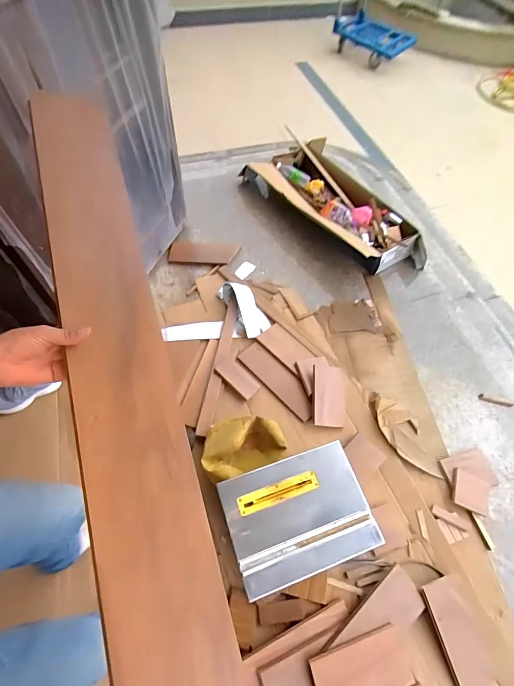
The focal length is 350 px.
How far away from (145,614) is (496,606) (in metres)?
1.183

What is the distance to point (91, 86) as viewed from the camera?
107.6 centimetres

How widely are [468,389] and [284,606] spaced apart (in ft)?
3.389

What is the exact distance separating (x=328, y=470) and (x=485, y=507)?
62.6 centimetres

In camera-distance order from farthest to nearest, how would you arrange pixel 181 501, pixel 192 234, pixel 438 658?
pixel 192 234 → pixel 438 658 → pixel 181 501

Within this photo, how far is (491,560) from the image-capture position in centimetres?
113.3

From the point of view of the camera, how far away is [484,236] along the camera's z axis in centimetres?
198.6

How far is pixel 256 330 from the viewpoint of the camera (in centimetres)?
152.3

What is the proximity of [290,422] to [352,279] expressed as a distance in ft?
2.441

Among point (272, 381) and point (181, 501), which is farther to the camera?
point (272, 381)

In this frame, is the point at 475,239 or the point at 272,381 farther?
the point at 475,239

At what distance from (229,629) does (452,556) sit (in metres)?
1.022

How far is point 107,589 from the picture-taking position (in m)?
0.386

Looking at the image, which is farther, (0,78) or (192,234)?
(192,234)

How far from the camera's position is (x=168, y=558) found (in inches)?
16.13

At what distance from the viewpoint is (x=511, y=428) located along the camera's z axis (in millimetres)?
1348

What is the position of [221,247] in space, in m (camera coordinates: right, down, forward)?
(-0.175, -0.469, 1.736)

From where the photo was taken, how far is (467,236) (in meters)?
2.023

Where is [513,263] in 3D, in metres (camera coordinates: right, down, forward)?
(1.370, -0.425, 1.895)

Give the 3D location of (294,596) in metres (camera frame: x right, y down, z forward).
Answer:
(0.114, 0.765, 1.069)

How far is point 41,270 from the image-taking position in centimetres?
103.3

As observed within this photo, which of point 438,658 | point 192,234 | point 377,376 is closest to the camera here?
point 438,658

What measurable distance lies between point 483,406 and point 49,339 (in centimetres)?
149.8
